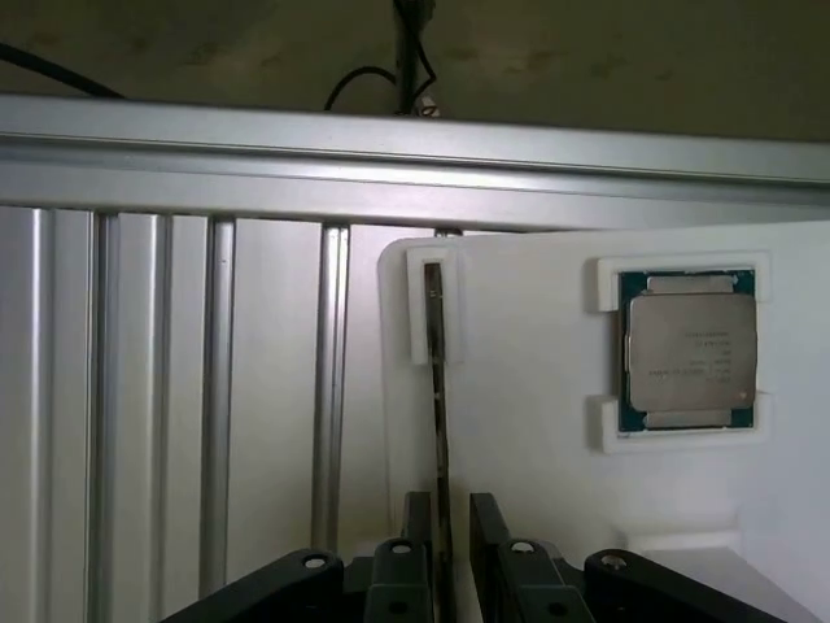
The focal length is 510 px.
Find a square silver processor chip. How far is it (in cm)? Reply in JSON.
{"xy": [693, 343], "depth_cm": 16.1}
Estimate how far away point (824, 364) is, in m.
0.176
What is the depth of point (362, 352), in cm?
18.0
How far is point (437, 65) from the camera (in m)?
1.022
